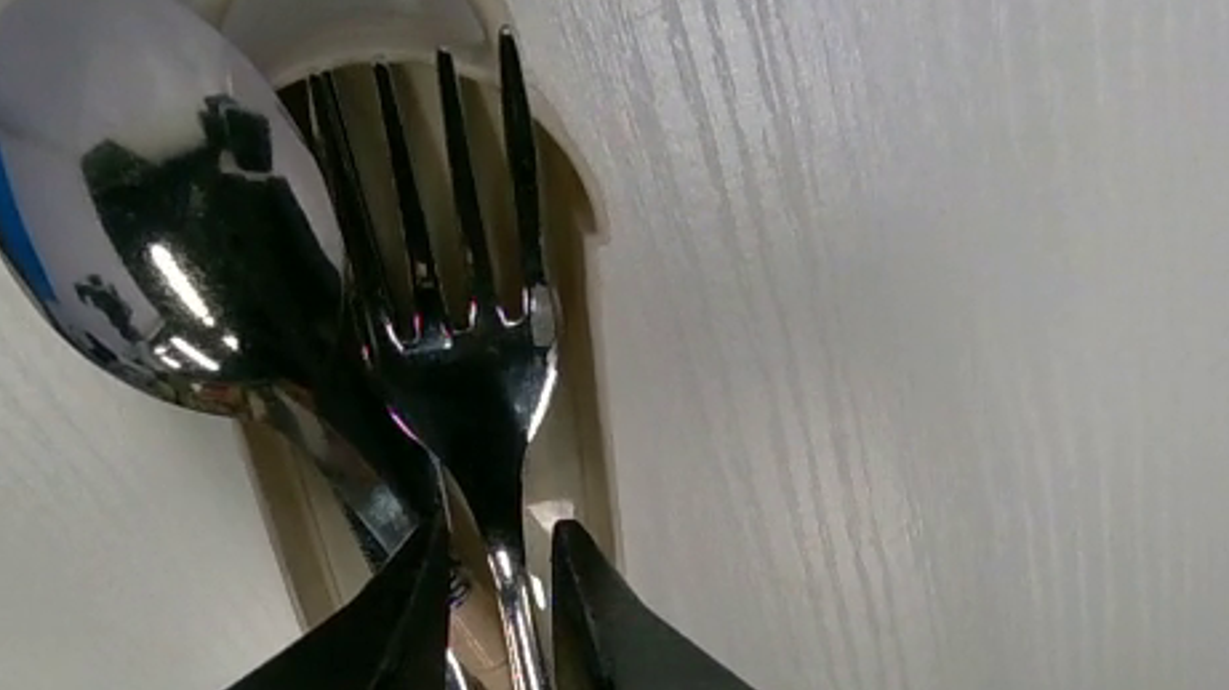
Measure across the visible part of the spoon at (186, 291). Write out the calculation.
Physical span ≈ 3.3 cm
Edge pixels: (107, 371), (316, 162)
Span in pixels = √((316 - 107)² + (371 - 162)²) = 296 px
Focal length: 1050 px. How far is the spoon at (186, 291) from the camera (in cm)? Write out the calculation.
Depth = focal length × physical span / span in pixels = 1050 × 3.3 / 296 = 11.7 cm
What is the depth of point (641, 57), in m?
0.131
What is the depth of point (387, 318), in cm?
12.9
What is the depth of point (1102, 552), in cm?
19.5
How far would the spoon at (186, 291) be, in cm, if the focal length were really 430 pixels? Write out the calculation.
Depth = focal length × physical span / span in pixels = 430 × 3.3 / 296 = 4.8 cm
